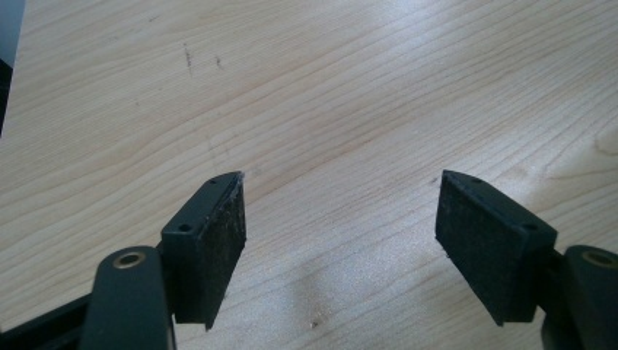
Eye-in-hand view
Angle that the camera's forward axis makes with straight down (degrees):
31 deg
